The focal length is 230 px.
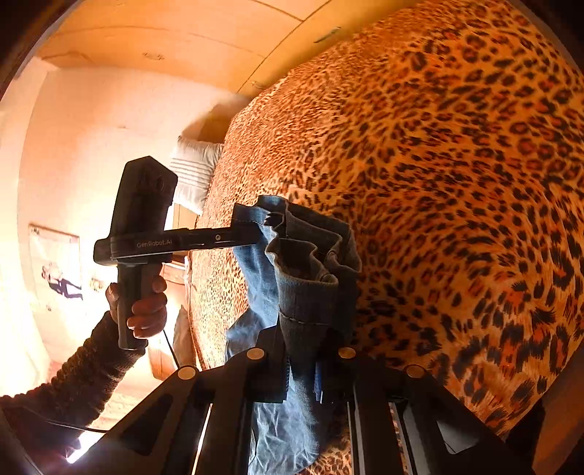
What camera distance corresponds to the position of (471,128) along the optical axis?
0.345 ft

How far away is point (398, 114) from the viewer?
165 mm

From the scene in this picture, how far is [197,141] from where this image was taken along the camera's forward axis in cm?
133.5

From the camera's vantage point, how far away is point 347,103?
0.234 meters

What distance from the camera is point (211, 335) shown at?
0.580m

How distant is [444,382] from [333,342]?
8.0cm

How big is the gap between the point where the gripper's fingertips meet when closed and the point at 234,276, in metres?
0.365

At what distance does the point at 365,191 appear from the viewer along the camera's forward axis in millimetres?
189

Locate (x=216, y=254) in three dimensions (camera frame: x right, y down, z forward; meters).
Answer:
(-0.242, 0.014, 0.658)

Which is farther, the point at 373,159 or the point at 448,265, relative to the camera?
the point at 373,159

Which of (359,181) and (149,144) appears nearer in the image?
(359,181)

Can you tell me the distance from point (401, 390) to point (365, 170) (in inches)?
7.18

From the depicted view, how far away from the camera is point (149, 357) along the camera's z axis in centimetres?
204.2

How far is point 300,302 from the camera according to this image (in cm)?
8.8

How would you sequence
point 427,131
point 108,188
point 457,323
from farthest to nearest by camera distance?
point 108,188
point 427,131
point 457,323

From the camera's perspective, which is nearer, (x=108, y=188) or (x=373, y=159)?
(x=373, y=159)

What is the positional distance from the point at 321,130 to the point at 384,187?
0.511ft

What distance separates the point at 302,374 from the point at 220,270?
0.535m

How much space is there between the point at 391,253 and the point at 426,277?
0.115 feet

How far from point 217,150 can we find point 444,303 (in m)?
1.532

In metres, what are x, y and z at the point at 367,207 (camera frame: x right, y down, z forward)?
(0.061, -0.036, 0.184)

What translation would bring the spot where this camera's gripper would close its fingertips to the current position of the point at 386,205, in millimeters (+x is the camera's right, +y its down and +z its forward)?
(71, -72, 38)

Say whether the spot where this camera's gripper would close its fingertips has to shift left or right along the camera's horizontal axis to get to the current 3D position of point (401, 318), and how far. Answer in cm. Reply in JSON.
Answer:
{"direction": "right", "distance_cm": 7.0}

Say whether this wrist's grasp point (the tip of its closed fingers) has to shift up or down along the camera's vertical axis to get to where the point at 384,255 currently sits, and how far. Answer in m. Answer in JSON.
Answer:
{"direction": "up", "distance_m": 0.032}

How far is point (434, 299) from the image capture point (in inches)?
4.64

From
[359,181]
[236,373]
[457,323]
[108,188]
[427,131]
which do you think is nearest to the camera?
[236,373]

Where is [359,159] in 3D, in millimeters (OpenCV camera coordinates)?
(62, -89, 203)
